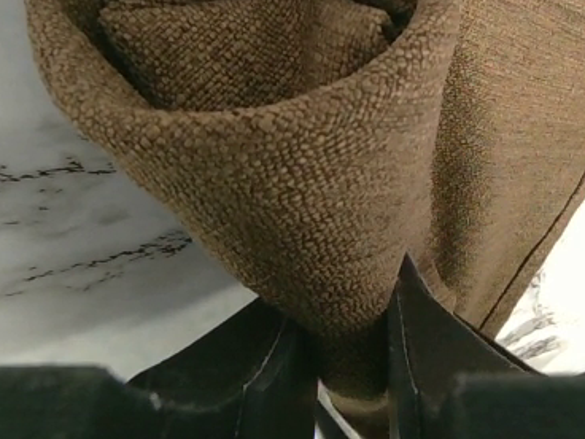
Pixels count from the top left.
Can you tell how far the napkin at <329, 96> is from the camera in meters? Round it.

0.08

camera distance: the spot at pixel <412, 264> less than the spot at pixel <158, 156>? (yes/no)

no

Check the photo: how much farther is the spot at pixel <563, 143> than the spot at pixel <395, 88> in meters? Round it.

0.10

Range to the spot at pixel <89, 170> in meters? Round it.

0.11

Find the depth of the spot at pixel <154, 382>. (Unit: meters) Round it.

0.08

What is the depth value of the spot at pixel <50, 40> in meters? Round it.

0.08

